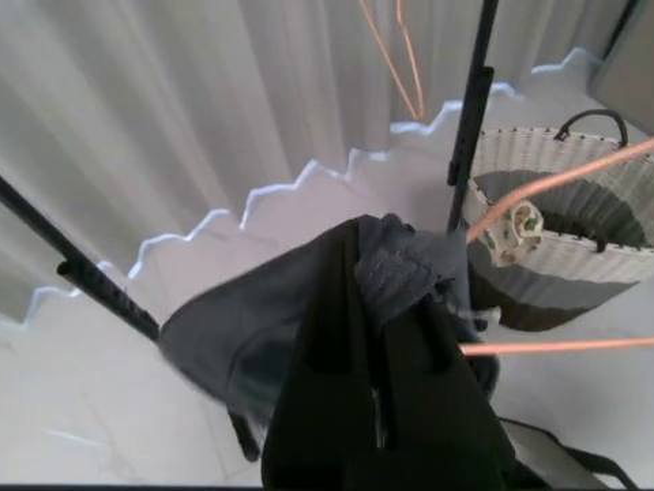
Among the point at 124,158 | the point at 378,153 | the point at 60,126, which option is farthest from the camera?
the point at 378,153

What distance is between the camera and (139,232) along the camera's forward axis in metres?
1.459

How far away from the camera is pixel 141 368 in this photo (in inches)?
50.65

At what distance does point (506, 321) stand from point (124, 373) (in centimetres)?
110.2

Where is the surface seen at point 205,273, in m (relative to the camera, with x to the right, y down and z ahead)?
(-0.400, 0.093, 1.441)

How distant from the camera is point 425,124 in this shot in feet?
5.445

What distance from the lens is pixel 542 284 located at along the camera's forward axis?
39.79 inches

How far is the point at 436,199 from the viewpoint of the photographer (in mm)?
1497

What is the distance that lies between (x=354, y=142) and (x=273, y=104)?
1.222 feet

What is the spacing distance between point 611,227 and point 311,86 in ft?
2.934

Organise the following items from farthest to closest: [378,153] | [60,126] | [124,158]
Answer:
[378,153], [124,158], [60,126]

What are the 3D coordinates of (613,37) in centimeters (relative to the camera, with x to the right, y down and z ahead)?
(109.0, -79.1, 168.2)

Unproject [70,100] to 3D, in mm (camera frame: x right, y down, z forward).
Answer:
(-603, -341, 1022)

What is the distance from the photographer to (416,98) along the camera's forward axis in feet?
5.062

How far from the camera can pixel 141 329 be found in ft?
2.610

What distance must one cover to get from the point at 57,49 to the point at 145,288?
0.755 meters

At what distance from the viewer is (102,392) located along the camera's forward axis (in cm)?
126.0

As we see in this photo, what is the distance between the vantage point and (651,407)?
1.098m

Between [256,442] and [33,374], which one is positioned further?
[33,374]

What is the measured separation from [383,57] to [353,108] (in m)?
0.184

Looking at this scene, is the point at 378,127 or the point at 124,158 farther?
the point at 378,127

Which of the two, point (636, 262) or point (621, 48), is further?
point (621, 48)

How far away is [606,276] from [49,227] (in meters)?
1.033
